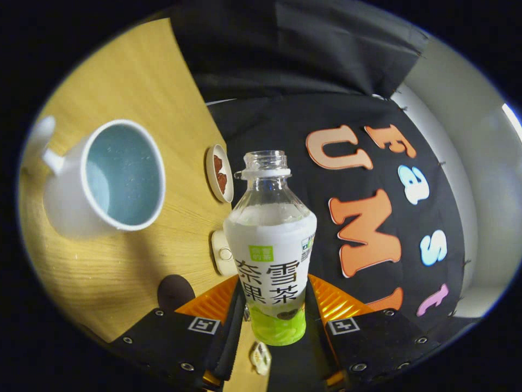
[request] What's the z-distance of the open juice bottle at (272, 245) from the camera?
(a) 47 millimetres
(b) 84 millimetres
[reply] b
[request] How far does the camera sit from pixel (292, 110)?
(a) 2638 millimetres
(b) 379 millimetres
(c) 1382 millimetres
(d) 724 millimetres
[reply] d
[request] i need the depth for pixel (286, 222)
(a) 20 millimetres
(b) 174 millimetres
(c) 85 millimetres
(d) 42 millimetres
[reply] c
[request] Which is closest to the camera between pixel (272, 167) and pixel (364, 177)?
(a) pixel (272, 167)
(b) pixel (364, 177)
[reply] a
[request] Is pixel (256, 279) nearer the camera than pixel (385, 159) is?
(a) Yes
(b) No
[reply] a
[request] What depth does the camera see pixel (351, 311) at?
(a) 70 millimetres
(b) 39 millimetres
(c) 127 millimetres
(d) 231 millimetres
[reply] a
